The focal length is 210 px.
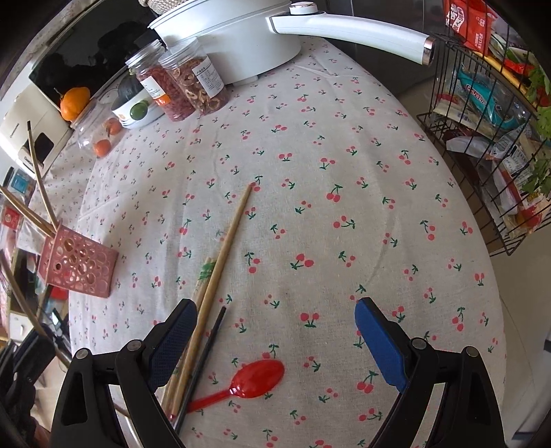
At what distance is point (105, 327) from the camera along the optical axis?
196 mm

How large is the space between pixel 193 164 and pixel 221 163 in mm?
42

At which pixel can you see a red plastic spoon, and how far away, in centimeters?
(251, 379), 13.9 centimeters

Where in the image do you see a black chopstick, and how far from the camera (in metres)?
[203,358], 0.154 metres

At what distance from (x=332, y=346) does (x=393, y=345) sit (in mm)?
75

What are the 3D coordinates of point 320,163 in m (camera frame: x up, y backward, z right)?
(0.076, -0.189, 0.041)

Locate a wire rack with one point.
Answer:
[488,137]

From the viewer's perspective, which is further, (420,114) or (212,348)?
(420,114)

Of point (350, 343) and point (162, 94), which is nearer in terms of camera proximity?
point (350, 343)

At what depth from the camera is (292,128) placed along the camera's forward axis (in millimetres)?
212

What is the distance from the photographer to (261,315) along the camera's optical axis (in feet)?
0.52

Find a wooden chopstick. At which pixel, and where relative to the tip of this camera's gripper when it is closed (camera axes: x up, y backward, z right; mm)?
(224, 248), offset (31, -52, -47)

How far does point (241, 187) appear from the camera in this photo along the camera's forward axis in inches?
8.00

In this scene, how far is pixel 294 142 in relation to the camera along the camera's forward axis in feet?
0.67

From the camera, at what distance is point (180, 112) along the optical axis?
268 mm

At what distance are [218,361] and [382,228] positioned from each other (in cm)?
17.3

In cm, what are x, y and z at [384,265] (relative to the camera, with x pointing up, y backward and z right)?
(-1.7, -14.6, 8.1)

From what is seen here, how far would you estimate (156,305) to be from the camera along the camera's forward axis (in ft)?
0.61

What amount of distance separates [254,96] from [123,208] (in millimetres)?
250

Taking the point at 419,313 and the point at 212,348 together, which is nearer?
the point at 419,313

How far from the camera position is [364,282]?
14.6 cm

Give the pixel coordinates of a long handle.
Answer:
[348,27]
